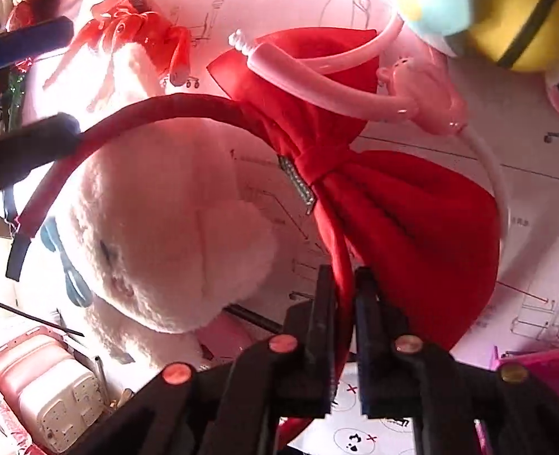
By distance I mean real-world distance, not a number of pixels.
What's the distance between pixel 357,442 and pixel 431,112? 20.7 centimetres
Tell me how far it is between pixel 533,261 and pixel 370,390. 10.7 centimetres
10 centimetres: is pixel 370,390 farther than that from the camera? no
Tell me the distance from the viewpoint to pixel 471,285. 11.7 centimetres
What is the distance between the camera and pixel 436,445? 5.0 centimetres
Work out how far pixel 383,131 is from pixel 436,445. 13.5 centimetres
